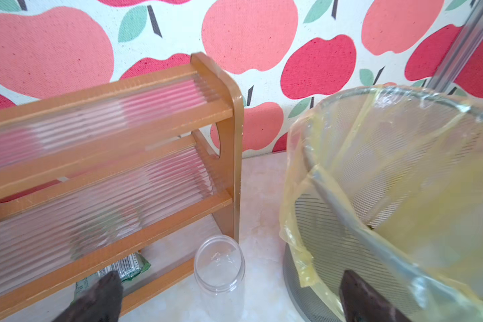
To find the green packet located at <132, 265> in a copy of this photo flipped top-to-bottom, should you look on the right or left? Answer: Left.
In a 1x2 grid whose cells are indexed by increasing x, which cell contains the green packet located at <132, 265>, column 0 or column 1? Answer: Column 0.
